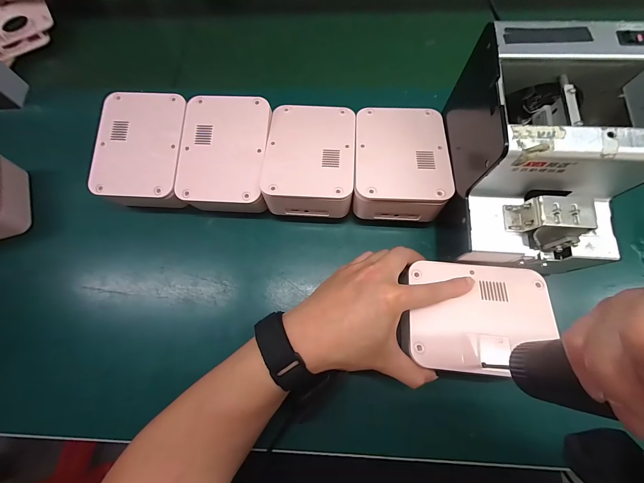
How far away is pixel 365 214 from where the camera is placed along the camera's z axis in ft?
1.025

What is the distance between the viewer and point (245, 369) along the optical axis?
231mm

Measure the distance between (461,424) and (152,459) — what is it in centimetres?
27.5

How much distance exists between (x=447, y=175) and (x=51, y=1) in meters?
0.673

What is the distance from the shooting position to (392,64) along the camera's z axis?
460 millimetres

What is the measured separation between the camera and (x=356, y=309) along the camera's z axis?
227 millimetres

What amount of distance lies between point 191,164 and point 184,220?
0.073m

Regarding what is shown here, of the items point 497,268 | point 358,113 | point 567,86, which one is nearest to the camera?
point 567,86

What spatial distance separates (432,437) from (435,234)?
0.208 m

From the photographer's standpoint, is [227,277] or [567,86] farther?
[227,277]

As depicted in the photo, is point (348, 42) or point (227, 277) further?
point (348, 42)

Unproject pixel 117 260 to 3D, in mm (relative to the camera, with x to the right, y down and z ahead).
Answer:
(-241, 22, 334)

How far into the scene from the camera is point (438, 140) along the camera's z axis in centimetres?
30.8

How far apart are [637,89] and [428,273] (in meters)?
0.217

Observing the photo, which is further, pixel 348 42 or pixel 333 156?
pixel 348 42

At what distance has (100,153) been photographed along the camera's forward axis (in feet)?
1.056

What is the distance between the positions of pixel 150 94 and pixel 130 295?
9.30 inches

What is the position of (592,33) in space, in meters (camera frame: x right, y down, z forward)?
(0.209, -0.161, 0.219)

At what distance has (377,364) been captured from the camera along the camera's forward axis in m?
0.233

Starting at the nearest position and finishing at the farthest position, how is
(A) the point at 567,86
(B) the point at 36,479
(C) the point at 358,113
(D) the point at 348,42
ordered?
(A) the point at 567,86
(C) the point at 358,113
(D) the point at 348,42
(B) the point at 36,479

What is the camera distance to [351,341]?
223 millimetres

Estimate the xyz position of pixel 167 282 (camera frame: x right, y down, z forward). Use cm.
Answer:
(-17.9, 4.8, 33.0)

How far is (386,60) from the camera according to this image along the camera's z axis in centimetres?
45.9
